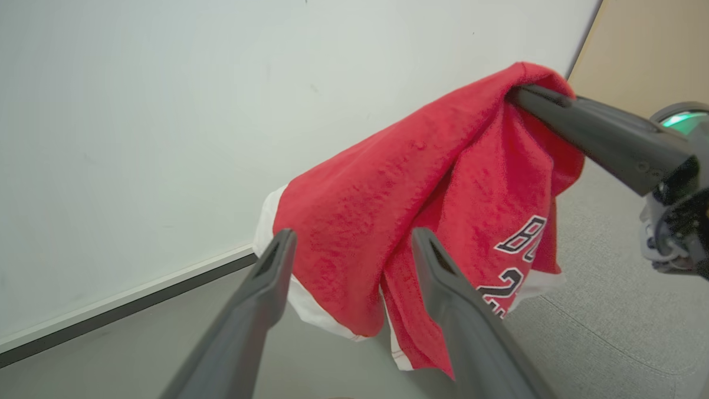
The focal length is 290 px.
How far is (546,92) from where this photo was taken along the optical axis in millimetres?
153

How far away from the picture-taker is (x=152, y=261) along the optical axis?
1.973 feet

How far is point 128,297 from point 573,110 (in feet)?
2.608

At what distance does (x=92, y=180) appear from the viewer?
1.533 ft

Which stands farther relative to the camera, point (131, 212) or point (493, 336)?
point (131, 212)

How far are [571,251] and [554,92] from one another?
0.356 metres

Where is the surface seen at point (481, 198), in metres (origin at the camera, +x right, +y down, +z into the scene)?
(0.068, 0.000, 0.157)

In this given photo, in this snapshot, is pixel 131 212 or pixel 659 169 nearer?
pixel 659 169

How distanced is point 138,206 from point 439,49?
0.836 meters

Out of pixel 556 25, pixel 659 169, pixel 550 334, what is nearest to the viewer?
pixel 659 169

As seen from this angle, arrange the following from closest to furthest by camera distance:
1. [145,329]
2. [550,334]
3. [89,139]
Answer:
[550,334], [89,139], [145,329]

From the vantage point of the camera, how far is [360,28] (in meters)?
0.646

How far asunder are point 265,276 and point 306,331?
622 millimetres

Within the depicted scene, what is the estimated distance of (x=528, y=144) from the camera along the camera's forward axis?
0.155m

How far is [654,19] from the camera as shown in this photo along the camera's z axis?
3.372ft

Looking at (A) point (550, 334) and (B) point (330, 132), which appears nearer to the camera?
(A) point (550, 334)

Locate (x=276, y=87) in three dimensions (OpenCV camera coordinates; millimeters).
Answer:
(-159, -229, 596)

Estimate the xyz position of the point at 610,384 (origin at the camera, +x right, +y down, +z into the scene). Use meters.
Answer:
(0.302, 0.218, 0.319)

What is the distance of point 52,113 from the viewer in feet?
1.303

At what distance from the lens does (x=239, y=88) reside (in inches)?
21.66

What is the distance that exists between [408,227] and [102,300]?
723 mm

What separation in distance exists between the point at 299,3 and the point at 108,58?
1.093 ft

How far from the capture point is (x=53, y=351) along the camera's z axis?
0.536 metres
